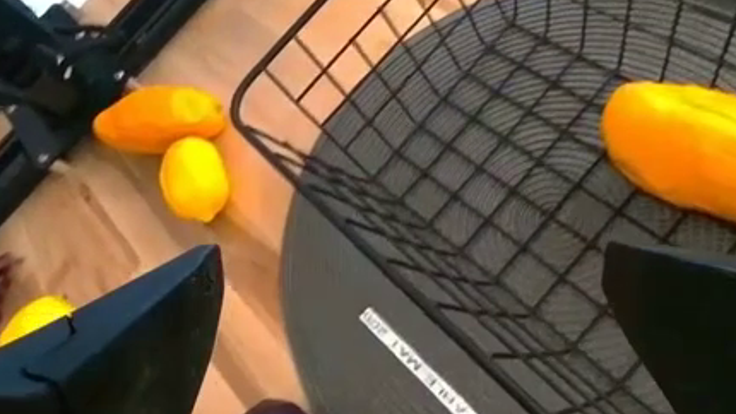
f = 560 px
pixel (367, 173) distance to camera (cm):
40.0
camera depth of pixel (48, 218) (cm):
52.7
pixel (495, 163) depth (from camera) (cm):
36.6
